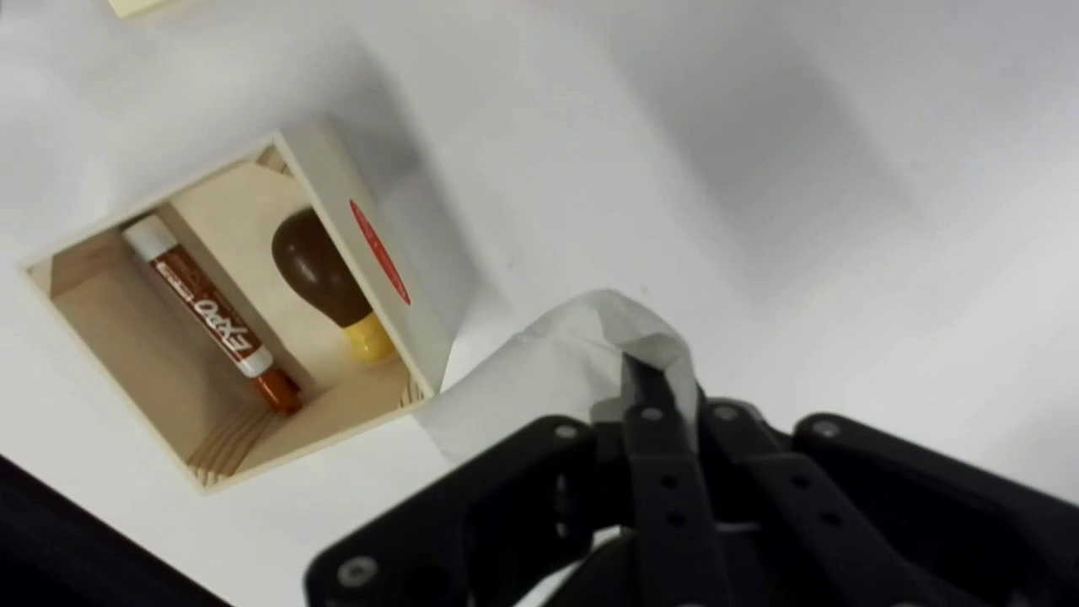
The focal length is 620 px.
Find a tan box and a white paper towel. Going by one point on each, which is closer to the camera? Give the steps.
Tan box: pixel (226, 437), depth ~ 31.3 cm
White paper towel: pixel (552, 372), depth ~ 16.5 cm
Compare the depths: 16.5 < 31.3
Closer: white paper towel
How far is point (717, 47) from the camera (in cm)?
28.5
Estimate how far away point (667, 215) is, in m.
0.315
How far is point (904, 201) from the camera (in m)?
0.313
